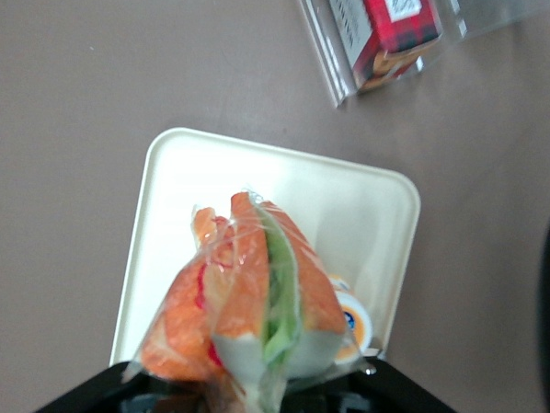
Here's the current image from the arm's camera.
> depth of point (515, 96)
0.331 m or so.
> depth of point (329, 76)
0.341 m or so.
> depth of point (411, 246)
0.345 m or so.
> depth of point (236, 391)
0.093 m or so.
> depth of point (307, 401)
0.082 m or so.
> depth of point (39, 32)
0.359 m or so.
